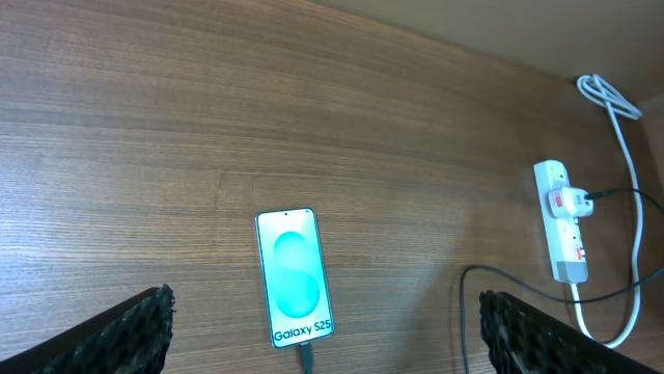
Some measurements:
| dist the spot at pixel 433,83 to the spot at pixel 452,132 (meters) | 0.088 |
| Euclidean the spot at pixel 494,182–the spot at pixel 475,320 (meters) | 0.221 |
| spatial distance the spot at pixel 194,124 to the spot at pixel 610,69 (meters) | 0.815 |
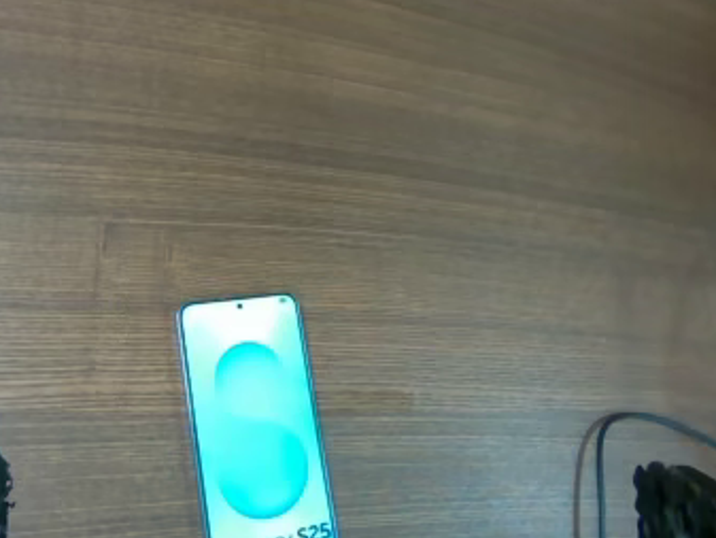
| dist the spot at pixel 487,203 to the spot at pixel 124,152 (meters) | 0.247 |
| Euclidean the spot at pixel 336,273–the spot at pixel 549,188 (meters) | 0.191 |
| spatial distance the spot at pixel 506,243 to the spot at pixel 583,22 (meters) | 0.228 |
